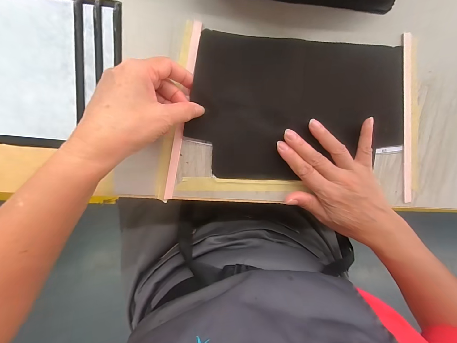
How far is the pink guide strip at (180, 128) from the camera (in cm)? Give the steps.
Edges: (198, 21), (166, 202)
Physical span ≈ 22.4 cm
Span in the image = √((198 - 166)² + (202 - 21)²) = 184 px
Focal length ≈ 230 px
Distance = focal length × physical span / span in the image = 230 × 22.4 / 184 = 28.0 cm
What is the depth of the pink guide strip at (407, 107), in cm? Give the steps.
Edges: (408, 32), (407, 203)
Physical span ≈ 22.4 cm
Span in the image = √((408 - 407)² + (203 - 32)²) = 171 px
Distance = focal length × physical span / span in the image = 230 × 22.4 / 171 = 30.1 cm
